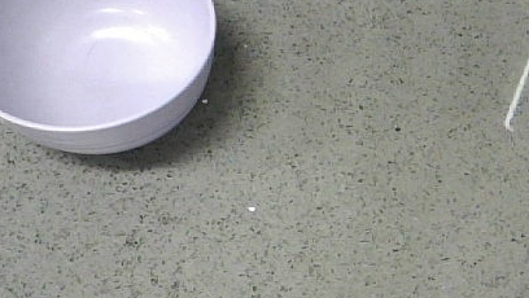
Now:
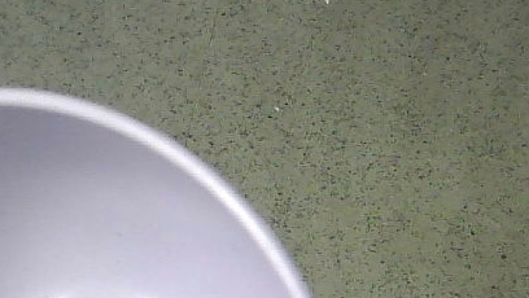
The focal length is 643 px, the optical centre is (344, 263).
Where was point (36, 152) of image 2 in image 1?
out of view
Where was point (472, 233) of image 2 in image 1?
[361, 107]
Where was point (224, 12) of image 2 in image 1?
out of view
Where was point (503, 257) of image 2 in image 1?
[397, 129]
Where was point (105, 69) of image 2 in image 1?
out of view
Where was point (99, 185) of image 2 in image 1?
out of view
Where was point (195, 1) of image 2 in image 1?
out of view
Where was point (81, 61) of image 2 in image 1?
out of view
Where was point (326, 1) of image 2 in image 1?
out of view
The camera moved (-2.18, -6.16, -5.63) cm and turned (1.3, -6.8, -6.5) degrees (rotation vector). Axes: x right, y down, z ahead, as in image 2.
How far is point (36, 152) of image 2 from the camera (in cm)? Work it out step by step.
In image 1: out of view, so can't triangulate
Depth: about 13.6 cm
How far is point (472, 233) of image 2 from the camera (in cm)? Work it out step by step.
In image 1: (361, 107)
Lens distortion: small
Corrected for the turn = (361, 107) rotated by (-1.3, 6.8, 6.5) degrees = (454, 128)
Shift in y = 128 - 233 = -105 px
Pixels from centre = 128 - 263 = -135 px
Depth = (focal length * move down - pixels from centre * move ahead) / shift = (643 * (-6.16) - (-135) * (-5.63)) / (-105) = (-3960.88 - 760.05) / (-105) = -4720.93 / (-105) = 45.0 cm
